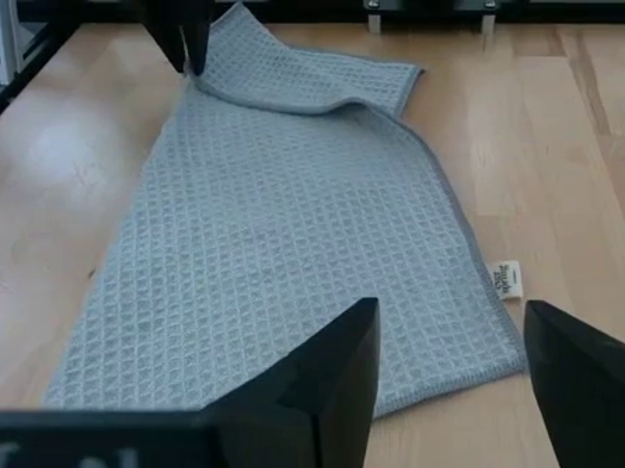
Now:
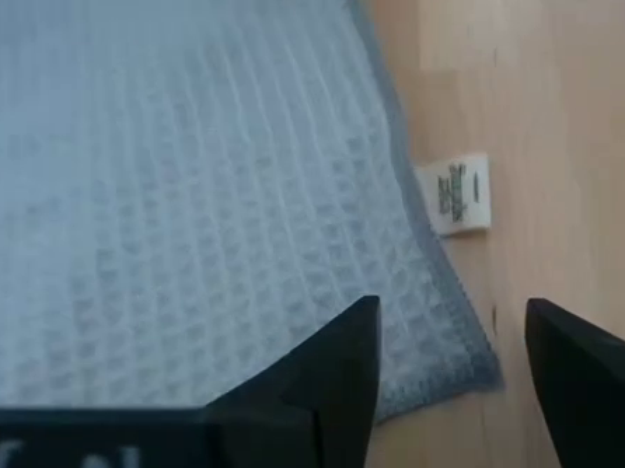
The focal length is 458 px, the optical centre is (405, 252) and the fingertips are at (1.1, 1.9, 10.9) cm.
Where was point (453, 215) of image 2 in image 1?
[503, 290]
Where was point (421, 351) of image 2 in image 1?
[494, 352]
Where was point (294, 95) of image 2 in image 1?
[414, 222]
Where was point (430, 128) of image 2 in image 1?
[488, 245]
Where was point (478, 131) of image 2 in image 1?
[512, 248]
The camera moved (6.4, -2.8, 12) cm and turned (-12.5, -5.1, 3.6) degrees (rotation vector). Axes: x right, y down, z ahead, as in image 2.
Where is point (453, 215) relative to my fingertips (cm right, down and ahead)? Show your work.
In image 1: (503, 290)
Lens distortion: small
Corrected for the turn = (503, 290) rotated by (12.5, 5.1, -3.6) degrees = (547, 182)
Parallax in x = 547 - 453 = 94 px
Pixels from centre = 547 - 405 = 142 px
Depth = (focal length * move right - pixels from centre * move ahead) / parallax = (458 * 6.4 - 142 * 12) / 94 = (2931.2 - 1704) / 94 = 1227.2 / 94 = 13.1 cm
Right of the camera = (x - centre x) * depth / focal length = (453 - 405) * 13.1 / 458 = 1.4 cm
Down from the camera = (y - centre y) * depth / focal length = (215 - 252) * 13.1 / 458 = -1.1 cm
Offset = (right, down, depth) - fingertips = (1.4, -1.1, 13.1) - (1.1, 1.9, 10.9) = (0.3, -3.0, 2.2) cm
Between the fingers? no
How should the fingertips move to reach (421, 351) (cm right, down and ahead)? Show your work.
In image 1: (494, 352)
Lens distortion: small
Corrected for the turn = (494, 352) rotated by (12.5, 5.1, -3.6) degrees = (538, 245)
Parallax in x = 538 - 421 = 117 px
Pixels from centre = 538 - 405 = 133 px
Depth = (focal length * move right - pixels from centre * move ahead) / parallax = (458 * 6.4 - 133 * 12) / 117 = (2931.2 - 1596) / 117 = 1335.2 / 117 = 11.4 cm
Right of the camera = (x - centre x) * depth / focal length = (421 - 405) * 11.4 / 458 = 0.4 cm
Down from the camera = (y - centre y) * depth / focal length = (351 - 252) * 11.4 / 458 = 2.5 cm
Offset = (right, down, depth) - fingertips = (0.4, 2.5, 11.4) - (1.1, 1.9, 10.9) = (-0.7, 0.6, 0.5) cm
Between the fingers? yes
